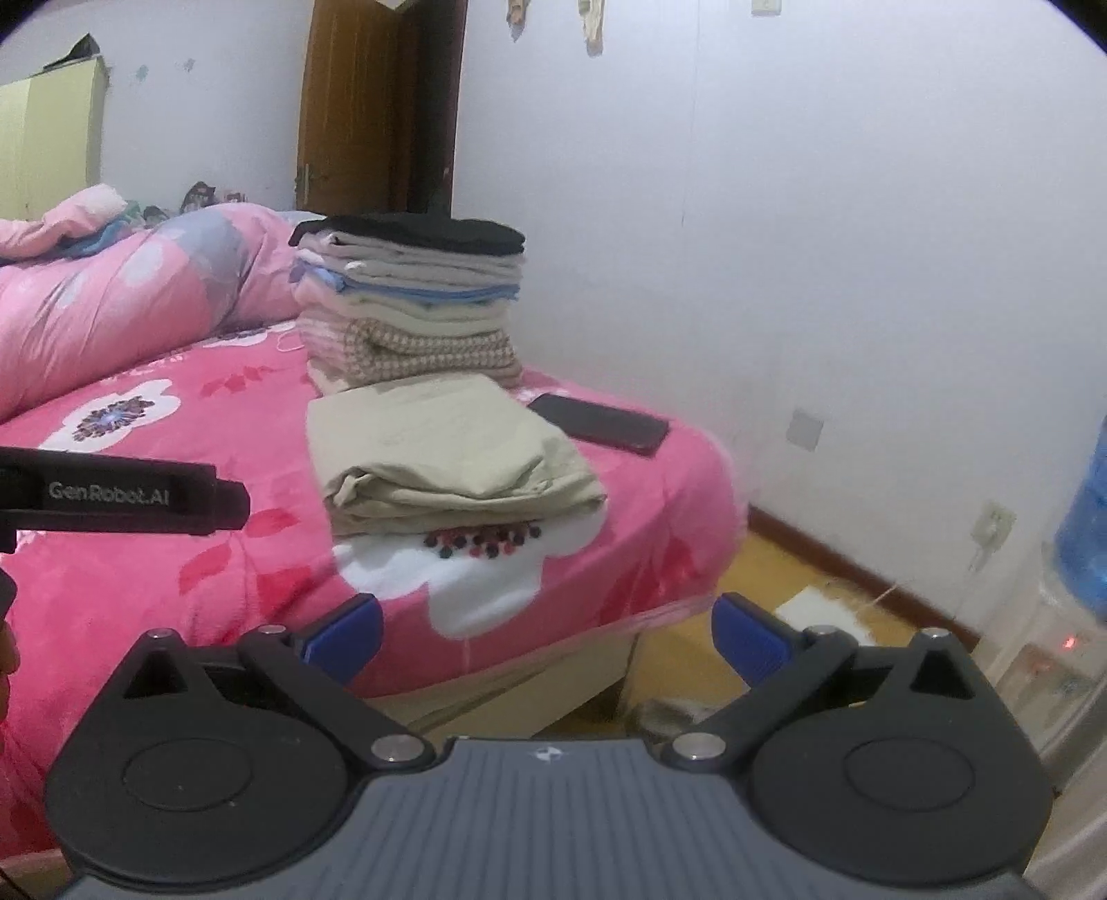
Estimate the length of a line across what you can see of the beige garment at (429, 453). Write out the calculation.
Real size ~ 21.0 cm
Opposite edges: (314, 465), (568, 439)
Apparent size = sqrt((568 - 314)**2 + (465 - 439)**2) = 255 px
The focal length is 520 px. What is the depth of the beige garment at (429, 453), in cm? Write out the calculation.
Depth = focal length * real size / apparent size = 520 * 21.0 / 255 = 42.8 cm
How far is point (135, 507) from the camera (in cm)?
9.1
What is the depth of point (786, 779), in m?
0.049
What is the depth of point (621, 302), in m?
1.457
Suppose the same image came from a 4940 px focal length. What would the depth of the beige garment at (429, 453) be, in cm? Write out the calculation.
Depth = focal length * real size / apparent size = 4940 * 21.0 / 255 = 406.8 cm
